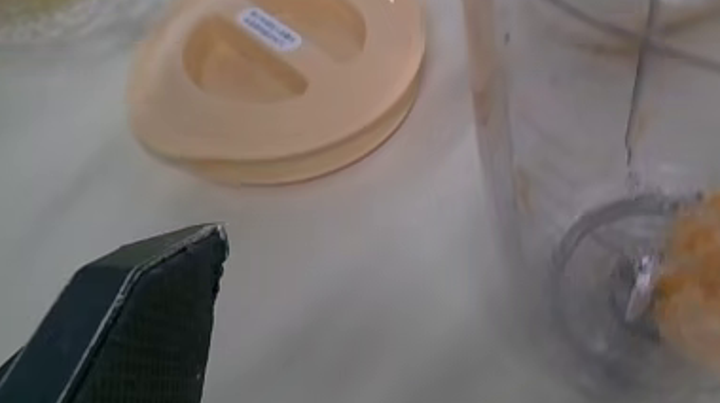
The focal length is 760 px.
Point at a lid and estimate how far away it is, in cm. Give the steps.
Location: (277, 76)
Endpoints: (131, 74), (419, 74)
Apparent span = 419 - 131 = 288 px
Actual span ≈ 12.7 cm
Distance from the camera = focal length * actual span / apparent span = 760 * 12.7 / 288 = 33.5 cm
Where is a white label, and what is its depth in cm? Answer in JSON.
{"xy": [264, 25], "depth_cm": 33.4}
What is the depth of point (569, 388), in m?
0.236
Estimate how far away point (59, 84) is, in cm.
34.8
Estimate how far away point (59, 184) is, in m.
0.310
